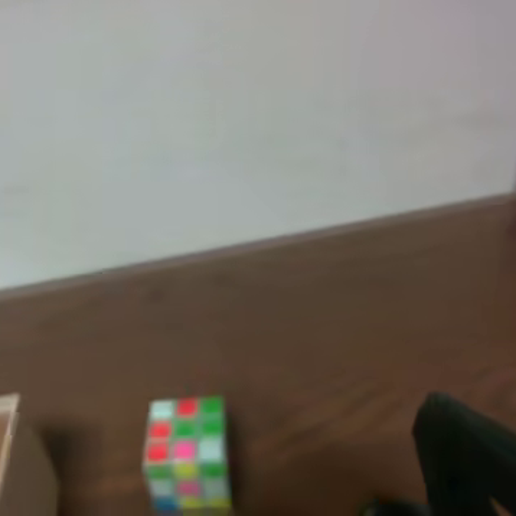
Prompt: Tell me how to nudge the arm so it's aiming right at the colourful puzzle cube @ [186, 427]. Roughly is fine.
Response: left by 4 mm, down by 184 mm

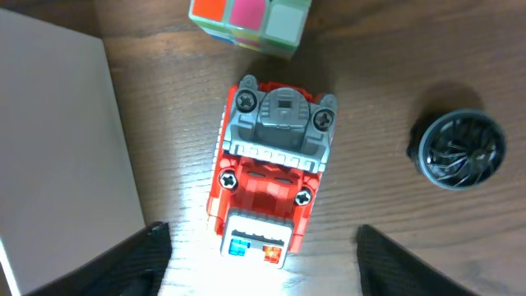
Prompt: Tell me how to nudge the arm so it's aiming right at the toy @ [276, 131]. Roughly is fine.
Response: right by 8 mm, up by 22 mm

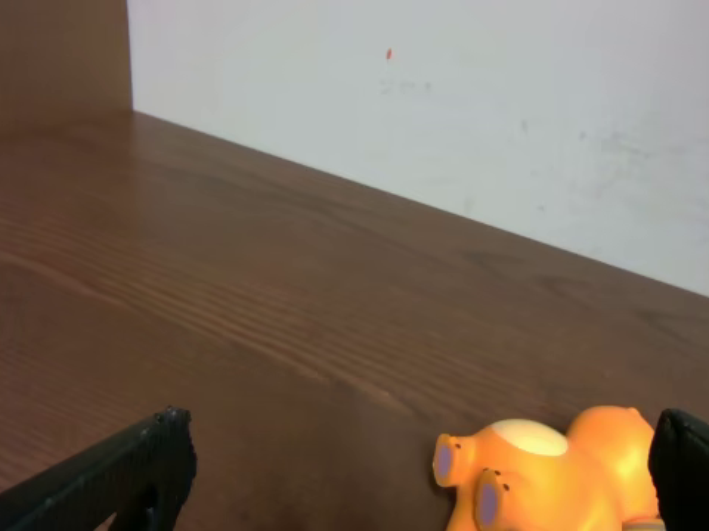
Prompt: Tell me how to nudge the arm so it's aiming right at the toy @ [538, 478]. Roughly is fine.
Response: right by 56 mm, down by 109 mm

